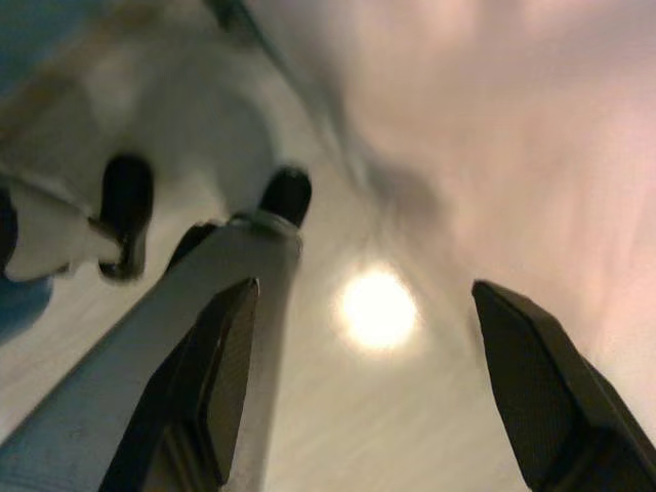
Q: In this image, which is closer: the surface at (132,158) or the surface at (174,405)?
A: surface at (174,405)
Q: In this image, which is closer: the surface at (117,162) or the surface at (365,383)?
A: surface at (117,162)
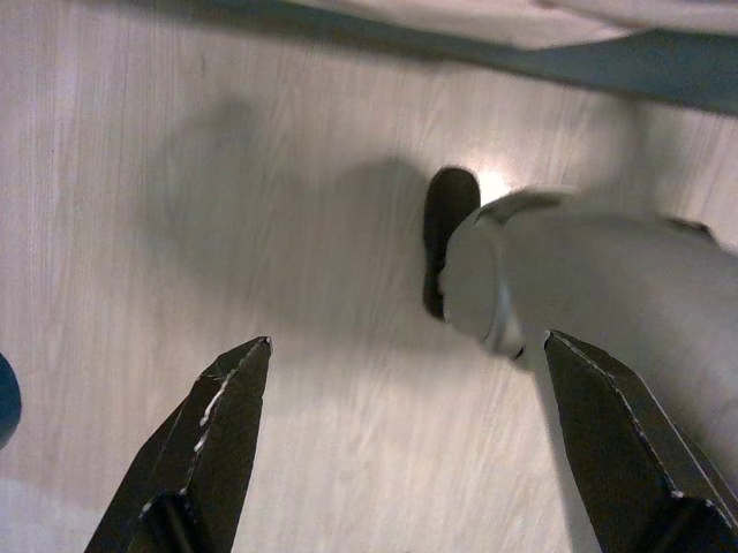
Q: In this image, which is closer: the surface at (102,27) or the surface at (475,514)?
A: surface at (102,27)
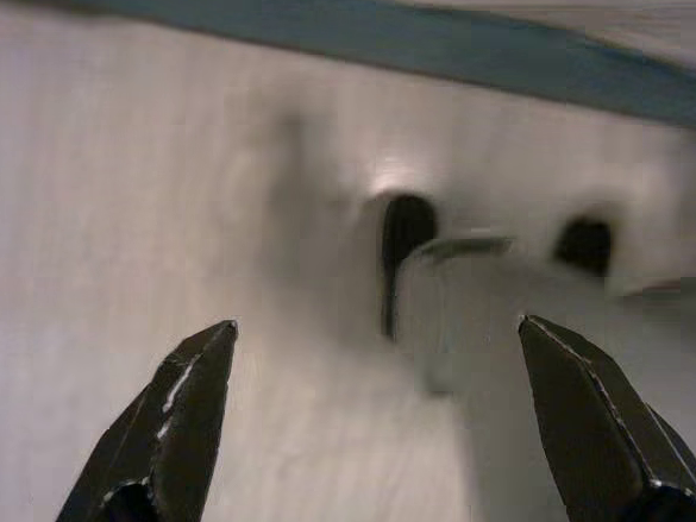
Q: In this image, which is closer: the surface at (399,95) or the surface at (170,492)?
A: surface at (170,492)
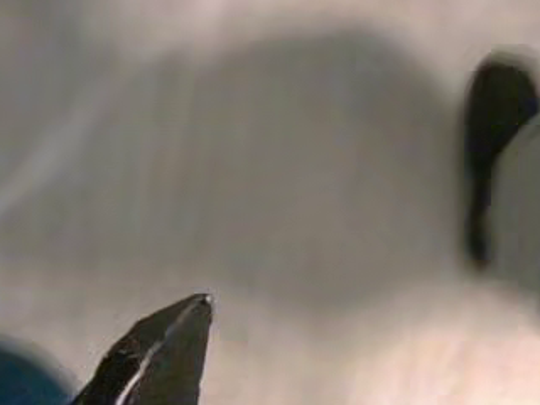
Q: In this image, which is closer: the surface at (309,380) or the surface at (363,7)?
A: surface at (363,7)
